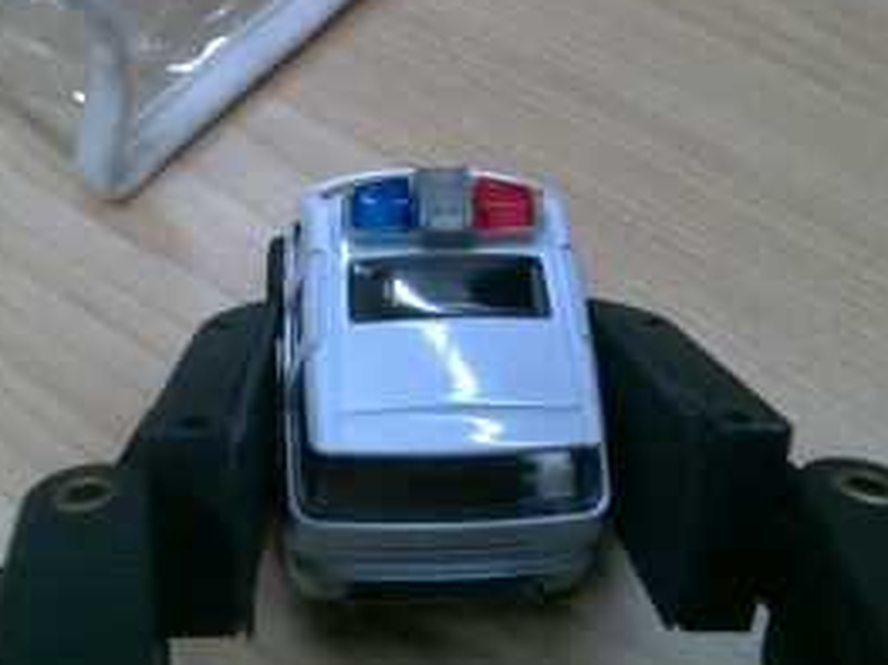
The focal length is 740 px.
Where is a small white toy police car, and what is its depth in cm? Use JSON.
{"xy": [444, 437], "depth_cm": 7.2}
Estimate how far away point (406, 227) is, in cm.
8.5
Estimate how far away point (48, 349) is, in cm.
11.9
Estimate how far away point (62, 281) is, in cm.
12.5
